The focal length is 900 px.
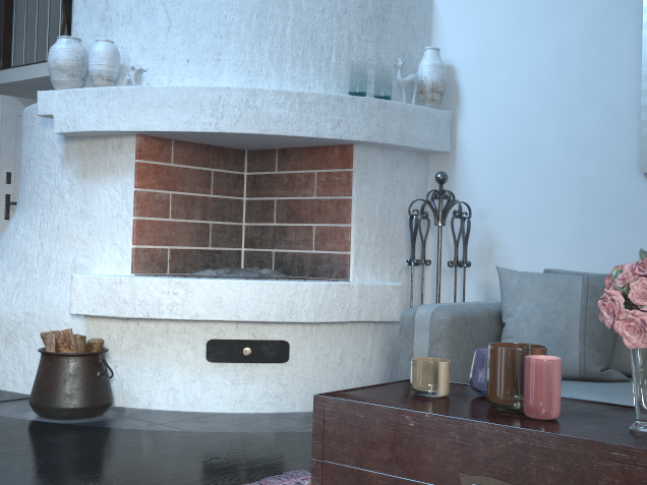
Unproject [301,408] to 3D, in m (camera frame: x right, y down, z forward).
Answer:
(-0.11, 0.84, 4.57)

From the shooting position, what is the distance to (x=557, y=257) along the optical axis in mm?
4523

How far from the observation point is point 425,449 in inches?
72.8

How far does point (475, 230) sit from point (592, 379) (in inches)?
60.8

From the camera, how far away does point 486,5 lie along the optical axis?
4822mm

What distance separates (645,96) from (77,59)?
2829 millimetres

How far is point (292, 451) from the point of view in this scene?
365 cm

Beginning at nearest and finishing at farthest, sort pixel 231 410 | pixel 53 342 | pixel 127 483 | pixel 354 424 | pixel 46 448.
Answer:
pixel 354 424, pixel 127 483, pixel 46 448, pixel 53 342, pixel 231 410

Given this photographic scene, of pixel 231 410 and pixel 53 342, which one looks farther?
pixel 231 410

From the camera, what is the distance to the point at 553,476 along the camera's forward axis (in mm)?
1666

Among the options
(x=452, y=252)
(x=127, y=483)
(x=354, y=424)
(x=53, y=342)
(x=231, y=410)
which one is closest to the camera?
(x=354, y=424)

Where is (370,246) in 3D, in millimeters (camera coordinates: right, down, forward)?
(250, 21, 4739)

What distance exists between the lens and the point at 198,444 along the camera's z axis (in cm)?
374

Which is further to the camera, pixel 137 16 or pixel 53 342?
pixel 137 16

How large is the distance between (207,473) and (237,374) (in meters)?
1.25

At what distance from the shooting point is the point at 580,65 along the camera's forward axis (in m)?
4.47

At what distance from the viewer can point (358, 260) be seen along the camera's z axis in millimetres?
4702

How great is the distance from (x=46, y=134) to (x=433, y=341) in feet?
8.73

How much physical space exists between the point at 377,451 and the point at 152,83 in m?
3.13

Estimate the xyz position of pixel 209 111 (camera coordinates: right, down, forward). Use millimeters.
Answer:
(-556, -639, 4399)

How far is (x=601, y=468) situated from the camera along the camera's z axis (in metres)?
1.61

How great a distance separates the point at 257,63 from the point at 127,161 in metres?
0.83

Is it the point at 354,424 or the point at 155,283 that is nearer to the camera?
the point at 354,424
